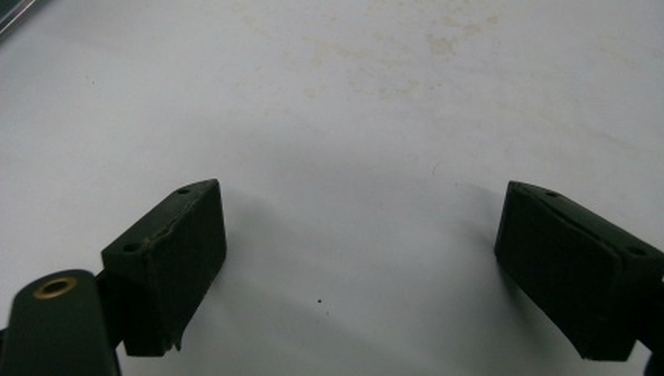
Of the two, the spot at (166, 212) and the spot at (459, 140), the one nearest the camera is the spot at (166, 212).
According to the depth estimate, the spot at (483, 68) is 0.137 m from the camera.
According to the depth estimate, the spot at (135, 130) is 0.126 m from the camera.
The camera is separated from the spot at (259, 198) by 0.113 m.
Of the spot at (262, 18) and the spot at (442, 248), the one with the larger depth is the spot at (262, 18).
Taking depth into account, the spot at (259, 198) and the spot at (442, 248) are 0.060 m apart.
